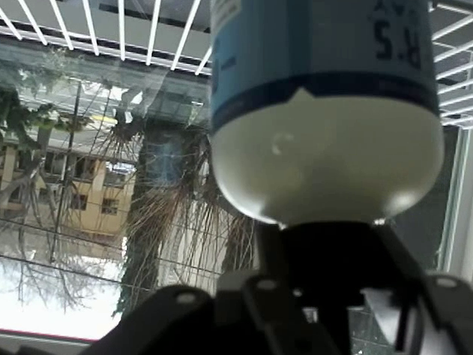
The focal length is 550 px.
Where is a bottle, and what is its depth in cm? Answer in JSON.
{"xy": [327, 132], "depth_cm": 13.6}
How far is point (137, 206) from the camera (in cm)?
62.1
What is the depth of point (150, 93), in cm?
61.8
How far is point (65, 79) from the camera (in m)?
0.60
